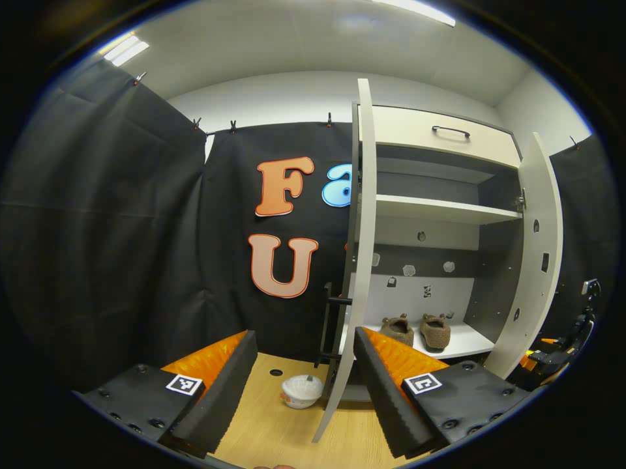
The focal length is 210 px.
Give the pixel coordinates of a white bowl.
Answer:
(301, 391)

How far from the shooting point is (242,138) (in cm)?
100.4

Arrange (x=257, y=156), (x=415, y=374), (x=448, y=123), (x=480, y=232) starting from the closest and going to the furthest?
(x=415, y=374) → (x=448, y=123) → (x=480, y=232) → (x=257, y=156)

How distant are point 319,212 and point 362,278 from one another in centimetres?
68.5

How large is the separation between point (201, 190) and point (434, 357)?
47.26 inches

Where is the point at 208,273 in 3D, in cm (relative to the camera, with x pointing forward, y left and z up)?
(86.1, 48.3, -20.7)

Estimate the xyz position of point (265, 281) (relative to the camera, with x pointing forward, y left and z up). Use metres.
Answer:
(0.890, 0.213, -0.240)

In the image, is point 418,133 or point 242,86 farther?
point 242,86

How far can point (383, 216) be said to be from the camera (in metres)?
0.700

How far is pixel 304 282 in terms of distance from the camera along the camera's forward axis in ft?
2.829

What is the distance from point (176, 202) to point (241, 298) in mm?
587

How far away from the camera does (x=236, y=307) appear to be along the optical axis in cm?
91.8

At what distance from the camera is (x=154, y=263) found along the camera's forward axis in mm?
630

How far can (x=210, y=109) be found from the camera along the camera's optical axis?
3.628ft

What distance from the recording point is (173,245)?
0.737m

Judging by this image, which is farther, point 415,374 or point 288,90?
point 288,90

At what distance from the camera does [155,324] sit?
57.5 cm

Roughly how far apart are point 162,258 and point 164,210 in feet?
0.752
